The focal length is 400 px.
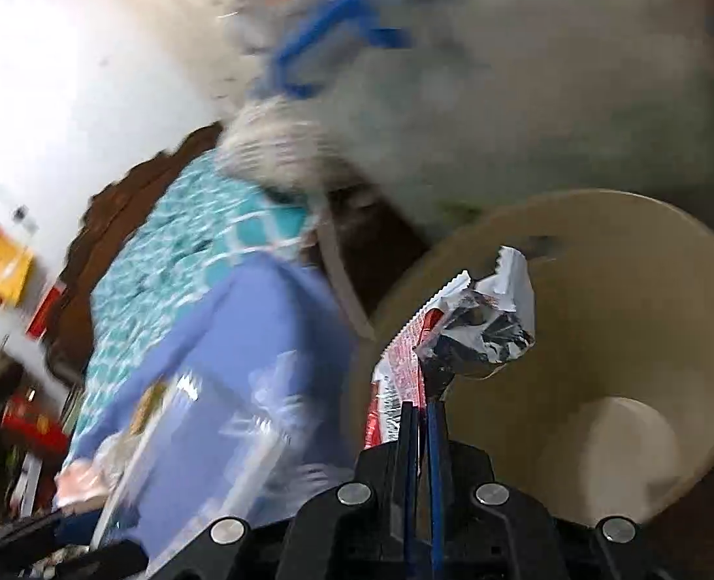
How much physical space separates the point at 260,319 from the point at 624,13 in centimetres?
38.6

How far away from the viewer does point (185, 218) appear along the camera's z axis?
1.876 m

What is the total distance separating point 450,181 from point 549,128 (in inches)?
5.32

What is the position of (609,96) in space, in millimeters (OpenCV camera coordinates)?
(141, -118, 182)

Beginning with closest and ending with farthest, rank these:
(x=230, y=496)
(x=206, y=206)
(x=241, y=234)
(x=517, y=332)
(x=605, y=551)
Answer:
1. (x=605, y=551)
2. (x=517, y=332)
3. (x=230, y=496)
4. (x=241, y=234)
5. (x=206, y=206)

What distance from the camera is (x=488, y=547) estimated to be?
62 mm

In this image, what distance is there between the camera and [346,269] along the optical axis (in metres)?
0.559

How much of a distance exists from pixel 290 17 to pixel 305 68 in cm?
5.1

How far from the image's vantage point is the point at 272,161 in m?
0.545

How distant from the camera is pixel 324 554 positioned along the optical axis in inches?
2.32

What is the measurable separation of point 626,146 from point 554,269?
0.097 meters

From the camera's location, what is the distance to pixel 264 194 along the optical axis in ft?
2.446

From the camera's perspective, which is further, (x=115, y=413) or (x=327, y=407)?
(x=115, y=413)

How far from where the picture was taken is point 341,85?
1.079 feet

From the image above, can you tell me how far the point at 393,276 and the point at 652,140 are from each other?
17.08 inches

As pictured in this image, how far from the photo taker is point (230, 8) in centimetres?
32.6

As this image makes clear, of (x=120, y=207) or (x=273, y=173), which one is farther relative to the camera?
(x=120, y=207)

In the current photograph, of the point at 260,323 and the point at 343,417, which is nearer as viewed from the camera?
the point at 343,417

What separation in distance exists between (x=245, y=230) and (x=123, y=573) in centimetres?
63.8

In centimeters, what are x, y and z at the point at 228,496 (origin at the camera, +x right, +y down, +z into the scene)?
(-8.8, 13.0, 22.9)

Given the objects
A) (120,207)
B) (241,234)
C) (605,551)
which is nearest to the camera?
(605,551)

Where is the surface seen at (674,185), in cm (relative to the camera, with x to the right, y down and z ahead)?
(20.6, -7.6, 20.1)

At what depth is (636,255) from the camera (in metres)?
0.188
